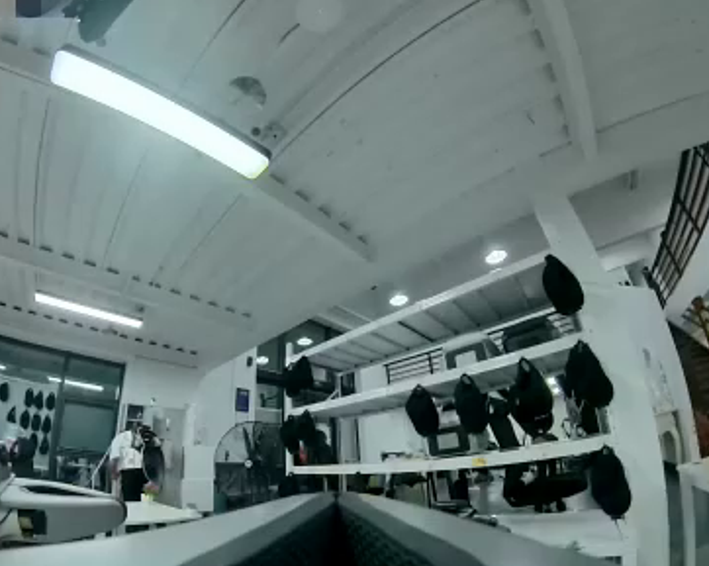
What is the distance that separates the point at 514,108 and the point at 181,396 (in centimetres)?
543.7

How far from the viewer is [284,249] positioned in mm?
2739

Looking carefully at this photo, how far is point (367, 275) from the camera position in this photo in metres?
2.874

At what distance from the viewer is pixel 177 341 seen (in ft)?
14.080

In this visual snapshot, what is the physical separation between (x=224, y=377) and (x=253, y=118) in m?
4.382

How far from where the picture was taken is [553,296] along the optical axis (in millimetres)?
1159

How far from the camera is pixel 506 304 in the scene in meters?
1.679

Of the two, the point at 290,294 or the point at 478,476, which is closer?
the point at 290,294

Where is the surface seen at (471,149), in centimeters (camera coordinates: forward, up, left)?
(201.3, 95.2, -80.3)

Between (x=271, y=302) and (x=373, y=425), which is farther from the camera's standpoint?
(x=373, y=425)

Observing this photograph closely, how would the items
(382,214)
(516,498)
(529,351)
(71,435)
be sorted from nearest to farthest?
(529,351) < (516,498) < (382,214) < (71,435)

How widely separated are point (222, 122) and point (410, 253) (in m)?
1.743

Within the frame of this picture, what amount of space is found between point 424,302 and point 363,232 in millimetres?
1176

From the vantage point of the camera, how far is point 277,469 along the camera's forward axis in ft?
7.081

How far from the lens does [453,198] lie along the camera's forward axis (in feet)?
7.831

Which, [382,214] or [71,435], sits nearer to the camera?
[382,214]

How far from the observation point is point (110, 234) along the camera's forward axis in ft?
7.258

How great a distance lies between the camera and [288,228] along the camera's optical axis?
251.7cm

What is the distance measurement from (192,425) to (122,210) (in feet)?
11.286

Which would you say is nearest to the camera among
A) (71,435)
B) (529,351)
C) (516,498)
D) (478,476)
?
(529,351)

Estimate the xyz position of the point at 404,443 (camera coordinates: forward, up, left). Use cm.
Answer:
(611.0, -365.8, -120.0)

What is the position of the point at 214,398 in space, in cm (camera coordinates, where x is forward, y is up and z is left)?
(447.8, -190.1, 241.7)

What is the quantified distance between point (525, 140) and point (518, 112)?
0.242 meters
